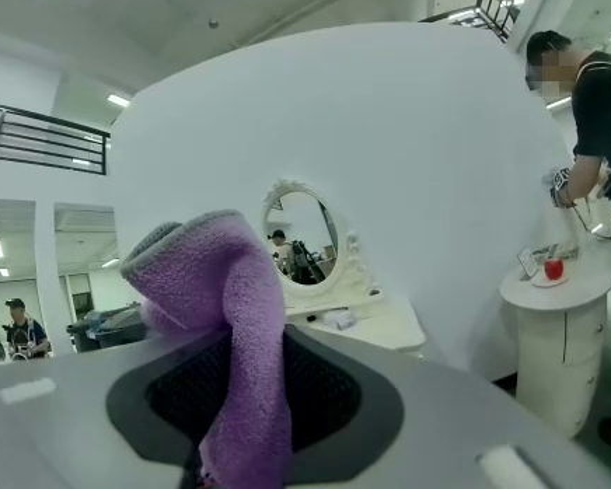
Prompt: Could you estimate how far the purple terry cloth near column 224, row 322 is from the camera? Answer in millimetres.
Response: 101mm

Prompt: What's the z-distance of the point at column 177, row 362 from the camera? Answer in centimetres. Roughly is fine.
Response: 6cm

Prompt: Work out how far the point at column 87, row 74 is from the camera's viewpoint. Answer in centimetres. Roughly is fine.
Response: 167cm

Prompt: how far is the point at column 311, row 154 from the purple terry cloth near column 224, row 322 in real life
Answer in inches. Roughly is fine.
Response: 49in

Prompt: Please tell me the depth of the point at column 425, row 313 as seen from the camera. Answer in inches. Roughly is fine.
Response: 43in

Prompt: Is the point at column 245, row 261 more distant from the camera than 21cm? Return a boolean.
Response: false

